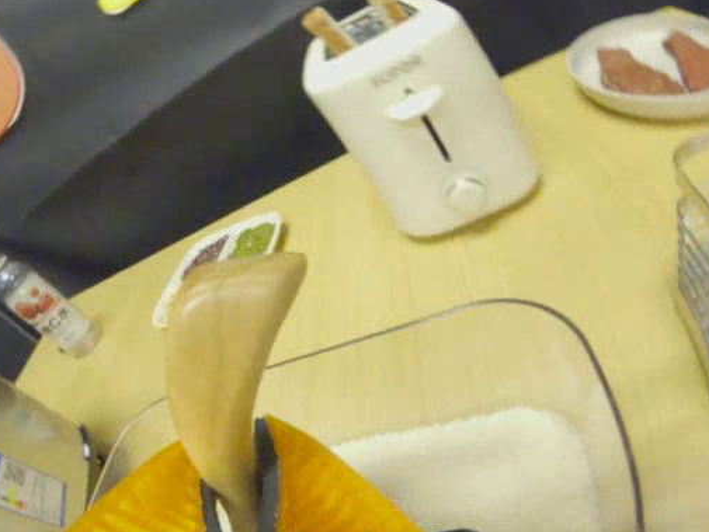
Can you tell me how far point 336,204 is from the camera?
0.51 metres

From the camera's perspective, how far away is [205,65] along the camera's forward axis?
0.56 meters

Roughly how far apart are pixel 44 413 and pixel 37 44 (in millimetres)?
651

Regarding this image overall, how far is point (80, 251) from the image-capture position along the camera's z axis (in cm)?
75.4

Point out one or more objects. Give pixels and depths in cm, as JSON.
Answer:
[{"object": "wooden spoon", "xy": [221, 368], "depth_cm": 10.0}]

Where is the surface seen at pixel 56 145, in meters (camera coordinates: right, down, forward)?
(-0.496, -0.238, 0.618)

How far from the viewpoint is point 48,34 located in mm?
498

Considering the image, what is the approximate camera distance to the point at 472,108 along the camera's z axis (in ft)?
0.91

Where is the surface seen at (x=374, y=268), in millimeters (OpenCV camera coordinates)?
(17, 3, 391)

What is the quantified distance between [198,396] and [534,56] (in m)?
0.68

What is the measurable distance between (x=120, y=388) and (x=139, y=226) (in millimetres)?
398

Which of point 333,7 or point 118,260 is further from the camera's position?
point 118,260

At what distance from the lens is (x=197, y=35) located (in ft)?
1.76

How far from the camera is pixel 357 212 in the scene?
474 millimetres

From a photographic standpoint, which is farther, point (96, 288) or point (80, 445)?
point (96, 288)

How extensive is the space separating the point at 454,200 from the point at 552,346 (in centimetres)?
13.7

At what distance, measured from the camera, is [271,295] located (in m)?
0.10

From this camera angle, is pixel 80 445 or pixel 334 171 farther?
pixel 334 171
